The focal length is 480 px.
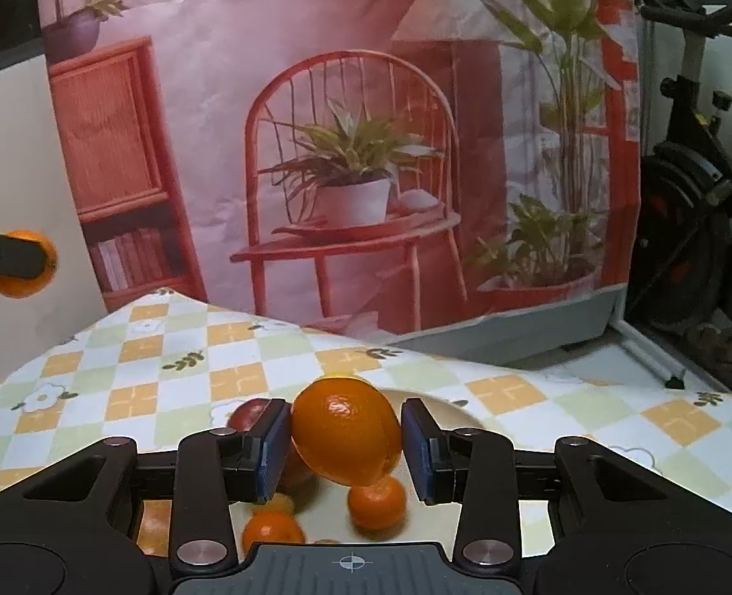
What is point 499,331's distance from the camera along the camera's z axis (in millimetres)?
1119

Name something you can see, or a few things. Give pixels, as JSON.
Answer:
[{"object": "plate", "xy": [437, 411]}]

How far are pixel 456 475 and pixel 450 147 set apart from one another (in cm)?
89.2

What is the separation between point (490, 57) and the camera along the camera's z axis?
2.795ft

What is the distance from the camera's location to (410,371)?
0.447 m

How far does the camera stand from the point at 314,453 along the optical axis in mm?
129

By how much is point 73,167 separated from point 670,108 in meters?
1.357

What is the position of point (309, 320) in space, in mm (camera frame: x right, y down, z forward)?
(-115, 46, 983)

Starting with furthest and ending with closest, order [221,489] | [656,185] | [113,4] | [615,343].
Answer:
[615,343] > [656,185] > [113,4] > [221,489]

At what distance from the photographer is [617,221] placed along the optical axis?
1063 mm

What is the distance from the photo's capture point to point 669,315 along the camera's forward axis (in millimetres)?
1113

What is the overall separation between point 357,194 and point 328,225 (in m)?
0.080

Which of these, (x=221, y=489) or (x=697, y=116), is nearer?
(x=221, y=489)

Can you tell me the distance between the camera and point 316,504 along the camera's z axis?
30.1 centimetres

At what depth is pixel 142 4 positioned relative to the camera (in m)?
0.661

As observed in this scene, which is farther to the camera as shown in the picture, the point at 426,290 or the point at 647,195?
the point at 647,195

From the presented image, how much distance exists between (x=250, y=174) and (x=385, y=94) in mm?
287

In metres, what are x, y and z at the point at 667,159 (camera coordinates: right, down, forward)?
(0.757, -0.342, 1.011)
